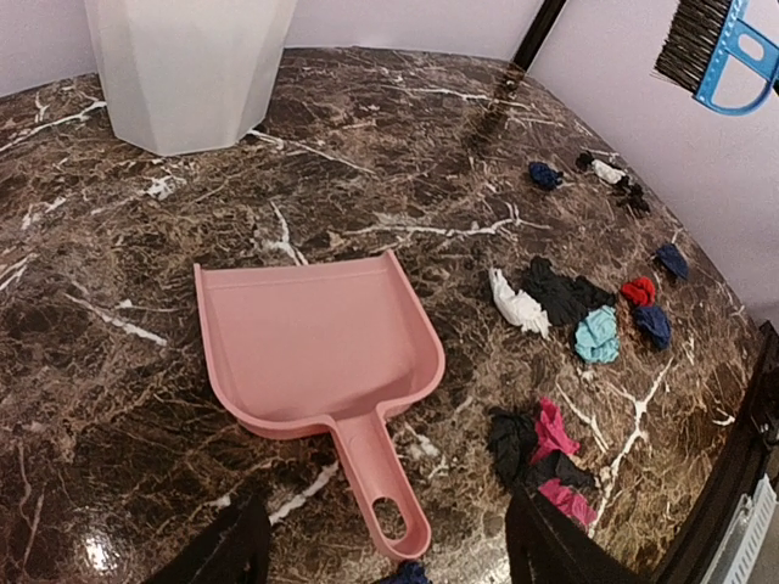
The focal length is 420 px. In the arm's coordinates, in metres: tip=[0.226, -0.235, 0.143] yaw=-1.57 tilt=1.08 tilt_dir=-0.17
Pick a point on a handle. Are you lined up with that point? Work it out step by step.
Handle: at (363, 443)
Spot straight below the gripper: (310, 538)
Offset right in the picture ≈ 0.021 m
Offset up in the picture ≈ 0.049 m
Picture right, in the arm's axes = (cos(yaw), sin(yaw)) = (cos(-1.57), sin(-1.57)) = (0.001, -1.000)
Picture up, in the arm's axes = (-sin(yaw), cos(yaw)) = (1.000, 0.001)
Move = offset right × picture right + offset up × picture up = 0.021 × (0.001, -1.000) + 0.049 × (1.000, 0.001) = (0.049, -0.021) m
New position = tip + move = (0.226, -0.235) + (0.049, -0.021) = (0.275, -0.256) m
Length of the move = √(0.049² + (-0.021)²) = 0.053 m
Lined up (within 0.02 m)? 0.053 ≥ 0.02, so no
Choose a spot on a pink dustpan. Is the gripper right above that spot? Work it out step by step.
Pink dustpan: at (329, 347)
Spot straight below the gripper: (310, 538)
Offset right in the picture ≈ 0.004 m
Offset up in the picture ≈ 0.119 m
Picture right, in the arm's axes = (cos(yaw), sin(yaw)) = (cos(-1.57), sin(-1.57)) = (0.001, -1.000)
Picture up, in the arm's axes = (-sin(yaw), cos(yaw)) = (1.000, 0.001)
Move = offset right × picture right + offset up × picture up = 0.004 × (0.001, -1.000) + 0.119 × (1.000, 0.001) = (0.119, -0.004) m
New position = tip + move = (0.226, -0.235) + (0.119, -0.004) = (0.345, -0.239) m
Length of the move = √(0.119² + (-0.004)²) = 0.119 m
Lined up (within 0.02 m)? 0.119 ≥ 0.02, so no
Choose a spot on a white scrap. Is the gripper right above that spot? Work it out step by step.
White scrap: at (517, 307)
Spot straight below the gripper: (310, 538)
Offset right in the picture ≈ 0.141 m
Offset up in the picture ≈ 0.162 m
Picture right, in the arm's axes = (cos(yaw), sin(yaw)) = (cos(-1.57), sin(-1.57)) = (0.001, -1.000)
Picture up, in the arm's axes = (-sin(yaw), cos(yaw)) = (1.000, 0.001)
Move = offset right × picture right + offset up × picture up = 0.141 × (0.001, -1.000) + 0.162 × (1.000, 0.001) = (0.162, -0.141) m
New position = tip + move = (0.226, -0.235) + (0.162, -0.141) = (0.388, -0.376) m
Length of the move = √(0.162² + (-0.141)²) = 0.215 m
Lined up (within 0.02 m)? 0.215 ≥ 0.02, so no
